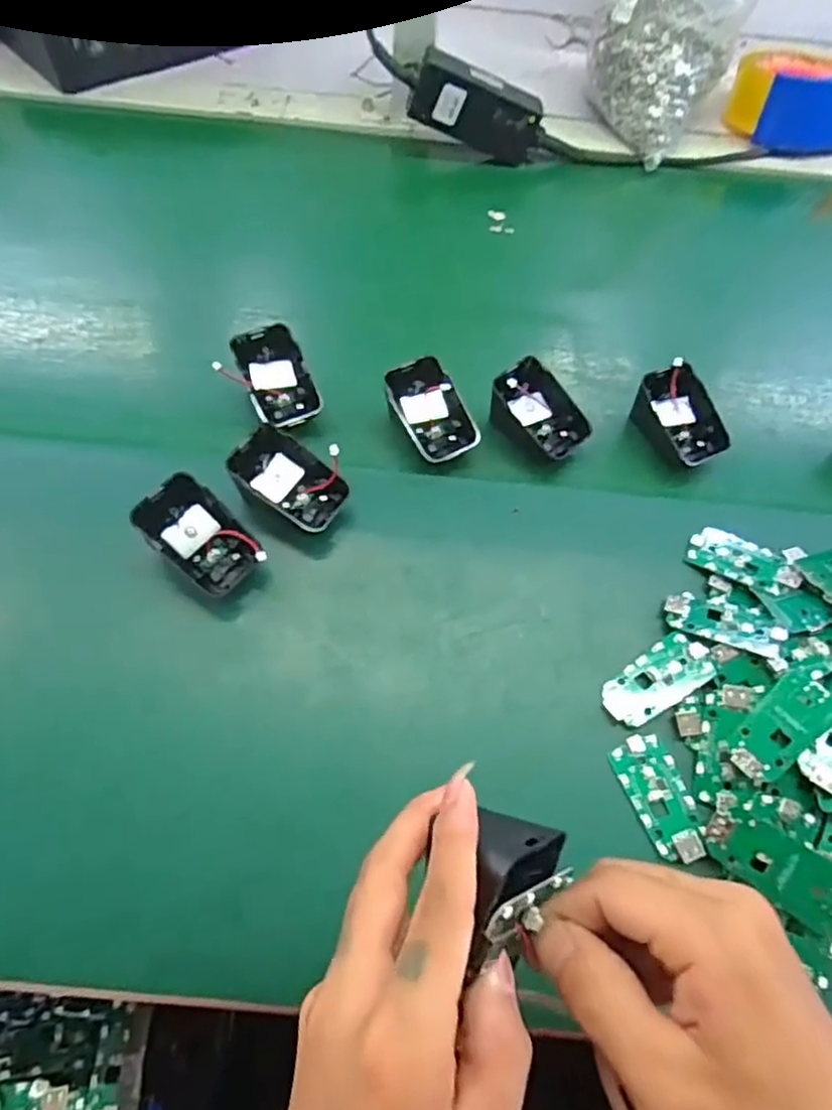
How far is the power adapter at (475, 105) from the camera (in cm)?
60.2
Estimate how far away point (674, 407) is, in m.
0.448
